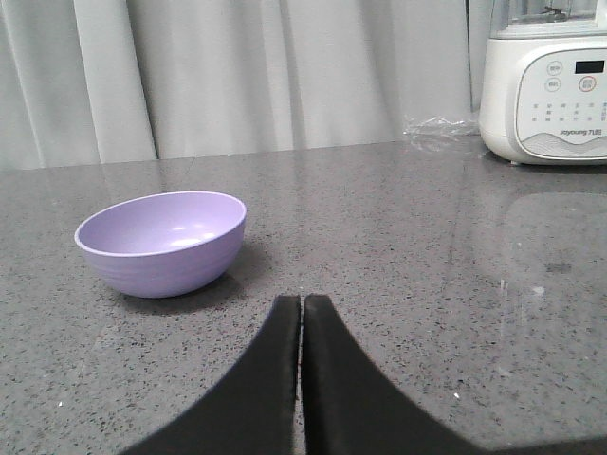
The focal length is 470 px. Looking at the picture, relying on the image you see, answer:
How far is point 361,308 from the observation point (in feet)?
1.15

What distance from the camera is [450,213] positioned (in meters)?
0.51

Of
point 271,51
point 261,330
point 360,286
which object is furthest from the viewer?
point 271,51

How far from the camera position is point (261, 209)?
55.7 centimetres

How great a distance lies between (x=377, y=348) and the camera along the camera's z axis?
30.8 centimetres

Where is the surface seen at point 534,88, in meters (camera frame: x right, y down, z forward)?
(0.281, -0.151, 0.575)

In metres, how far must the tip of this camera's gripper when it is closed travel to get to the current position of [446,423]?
0.17

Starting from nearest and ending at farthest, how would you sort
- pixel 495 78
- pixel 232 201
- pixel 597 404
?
pixel 597 404 < pixel 232 201 < pixel 495 78

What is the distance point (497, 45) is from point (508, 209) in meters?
0.24

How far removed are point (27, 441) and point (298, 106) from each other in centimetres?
66.1

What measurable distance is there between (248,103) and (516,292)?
567mm

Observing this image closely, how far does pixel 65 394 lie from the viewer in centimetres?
28.5

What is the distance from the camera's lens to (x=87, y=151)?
2.645 feet

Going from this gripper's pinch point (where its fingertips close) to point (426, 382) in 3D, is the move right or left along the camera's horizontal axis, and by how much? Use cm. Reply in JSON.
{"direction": "right", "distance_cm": 7.2}

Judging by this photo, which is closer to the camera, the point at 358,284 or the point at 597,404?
the point at 597,404

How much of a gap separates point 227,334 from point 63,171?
577mm

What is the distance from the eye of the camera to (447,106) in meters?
0.84

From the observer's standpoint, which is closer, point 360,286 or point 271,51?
point 360,286

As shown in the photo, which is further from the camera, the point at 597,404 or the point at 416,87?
the point at 416,87

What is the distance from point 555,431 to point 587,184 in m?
0.42

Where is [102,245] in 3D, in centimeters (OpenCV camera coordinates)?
(-16.6, 2.6, 39.4)

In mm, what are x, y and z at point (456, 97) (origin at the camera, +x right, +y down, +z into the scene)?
(271, -205, 835)

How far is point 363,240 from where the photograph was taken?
0.46 m

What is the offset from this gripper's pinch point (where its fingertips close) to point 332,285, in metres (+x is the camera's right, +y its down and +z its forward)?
(0.024, 0.029, 0.263)

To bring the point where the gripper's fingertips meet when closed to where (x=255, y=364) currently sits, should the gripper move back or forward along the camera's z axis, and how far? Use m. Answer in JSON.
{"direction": "back", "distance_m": 0.037}

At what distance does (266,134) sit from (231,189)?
21.6cm

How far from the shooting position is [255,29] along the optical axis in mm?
774
